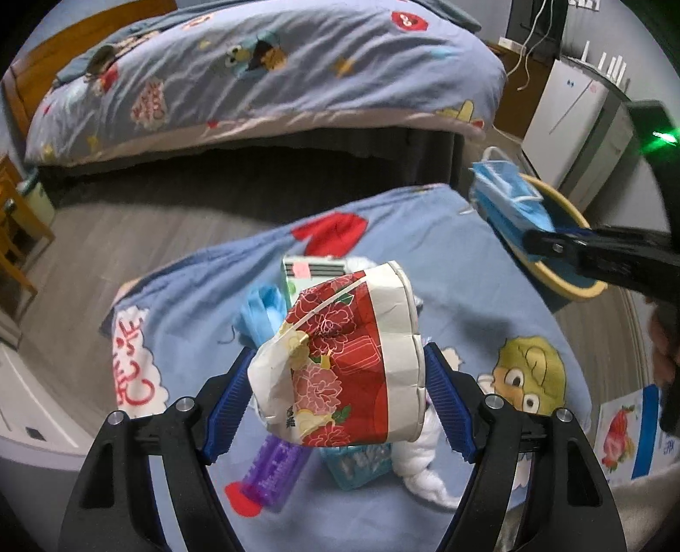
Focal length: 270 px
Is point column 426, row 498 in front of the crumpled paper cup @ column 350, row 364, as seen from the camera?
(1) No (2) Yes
(1)
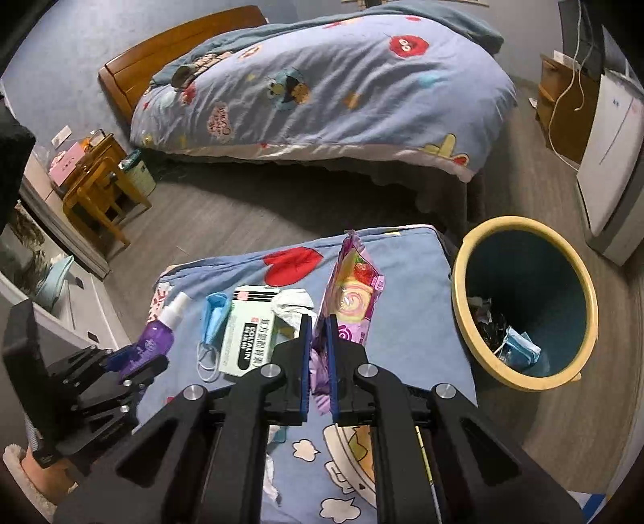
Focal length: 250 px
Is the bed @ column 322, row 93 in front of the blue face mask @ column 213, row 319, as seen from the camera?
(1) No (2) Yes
(1)
